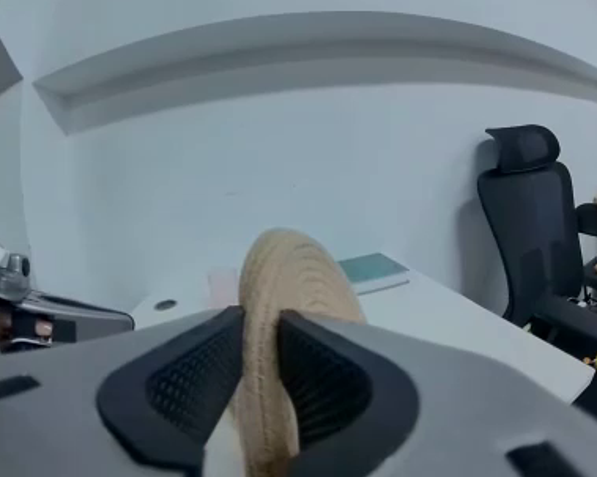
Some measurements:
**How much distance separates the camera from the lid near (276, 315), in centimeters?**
I'd say 12.0 cm.

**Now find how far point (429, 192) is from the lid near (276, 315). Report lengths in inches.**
I get 32.0 in.

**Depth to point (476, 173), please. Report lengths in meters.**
Maybe 0.787 m.

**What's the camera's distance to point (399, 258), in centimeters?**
That's 79.3 cm.

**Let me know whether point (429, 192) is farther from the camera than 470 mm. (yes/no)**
yes

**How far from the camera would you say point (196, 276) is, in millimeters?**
I'd estimate 702 mm.

